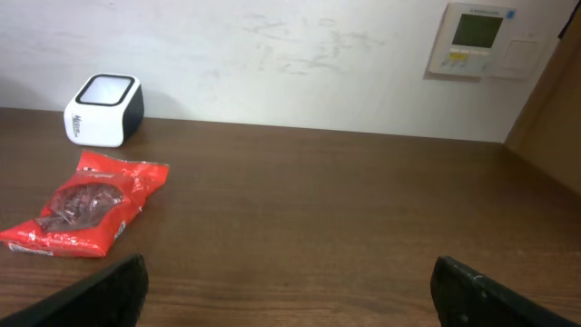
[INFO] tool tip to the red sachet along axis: 7.6in.
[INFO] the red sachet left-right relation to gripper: Left.
